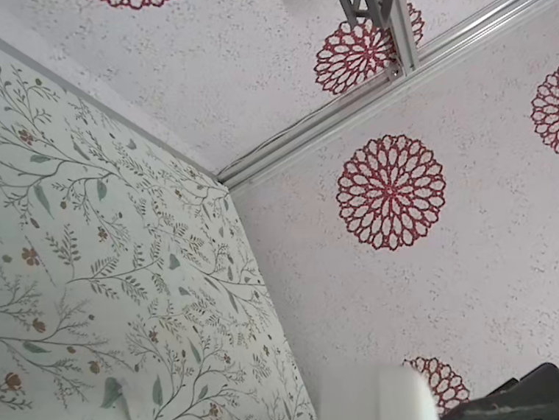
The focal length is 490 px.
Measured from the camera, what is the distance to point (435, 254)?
85.3 centimetres

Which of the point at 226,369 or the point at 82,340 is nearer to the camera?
the point at 82,340

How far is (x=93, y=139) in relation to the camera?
65.2 centimetres

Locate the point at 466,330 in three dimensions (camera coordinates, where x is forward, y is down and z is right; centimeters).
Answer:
(80.3, 19.6, 32.5)

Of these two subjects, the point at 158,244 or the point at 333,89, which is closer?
the point at 158,244

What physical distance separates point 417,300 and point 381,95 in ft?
1.199

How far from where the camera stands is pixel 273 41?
78.4 centimetres

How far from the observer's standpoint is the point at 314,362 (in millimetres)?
899

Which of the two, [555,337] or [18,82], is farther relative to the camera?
[555,337]

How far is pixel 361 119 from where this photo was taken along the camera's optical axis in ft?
3.149

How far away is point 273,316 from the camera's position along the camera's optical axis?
0.869 m

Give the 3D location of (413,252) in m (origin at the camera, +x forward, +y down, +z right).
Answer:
(0.870, 0.073, 0.245)

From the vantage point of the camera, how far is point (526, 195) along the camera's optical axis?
81.1cm

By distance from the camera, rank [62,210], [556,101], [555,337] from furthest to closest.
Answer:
1. [556,101]
2. [555,337]
3. [62,210]

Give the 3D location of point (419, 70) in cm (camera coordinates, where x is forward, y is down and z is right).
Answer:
(91.4, -24.1, 26.3)

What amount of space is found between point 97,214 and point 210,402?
22.8 cm

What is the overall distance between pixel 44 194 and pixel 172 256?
0.611ft

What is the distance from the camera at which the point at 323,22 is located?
2.578 ft

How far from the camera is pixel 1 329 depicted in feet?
1.299

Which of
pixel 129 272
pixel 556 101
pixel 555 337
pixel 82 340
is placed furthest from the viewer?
pixel 556 101

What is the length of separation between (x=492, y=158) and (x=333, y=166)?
0.299m

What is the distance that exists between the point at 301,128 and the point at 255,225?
0.199 metres

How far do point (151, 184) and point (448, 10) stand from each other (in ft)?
1.823
